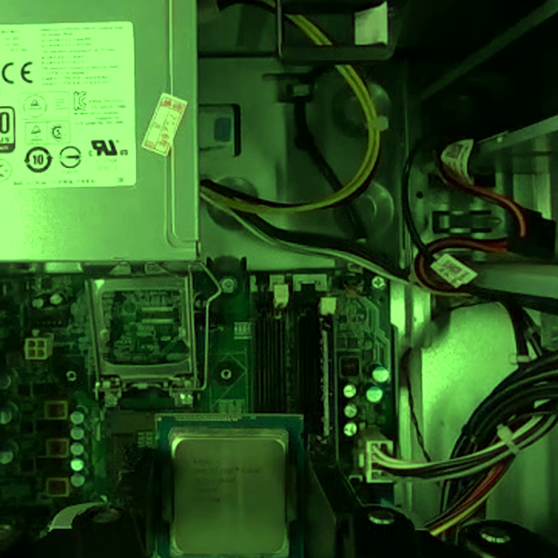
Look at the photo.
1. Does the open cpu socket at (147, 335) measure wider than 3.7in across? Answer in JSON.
{"estimate": false}
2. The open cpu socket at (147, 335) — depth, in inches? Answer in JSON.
{"estimate_in": 11.6}
